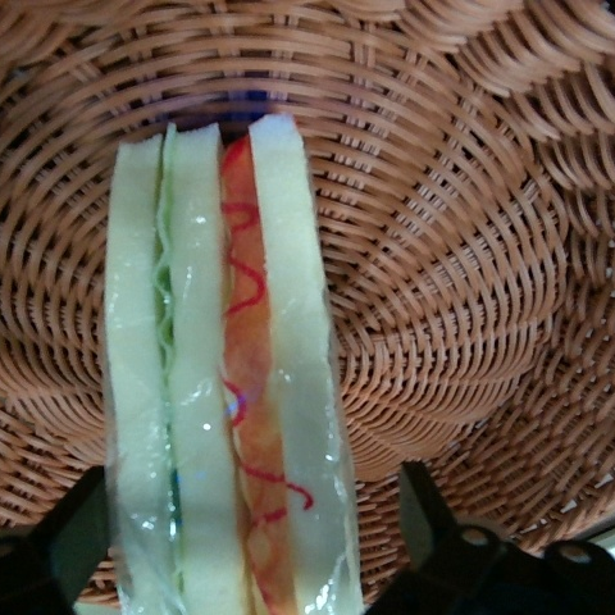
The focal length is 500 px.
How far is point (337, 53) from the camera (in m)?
0.121
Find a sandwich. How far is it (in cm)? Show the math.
Location: (232, 468)
Edges: (108, 383), (334, 363)
Apparent size = √((334 - 108)² + (383 - 363)²) = 227 px
True size ≈ 5.2 cm
Distance = focal length × true size / apparent size = 500 × 5.2 / 227 = 11.5 cm
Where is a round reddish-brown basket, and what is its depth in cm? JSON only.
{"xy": [519, 156], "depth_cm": 14.2}
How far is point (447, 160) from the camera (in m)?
0.140
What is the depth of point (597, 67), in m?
0.102
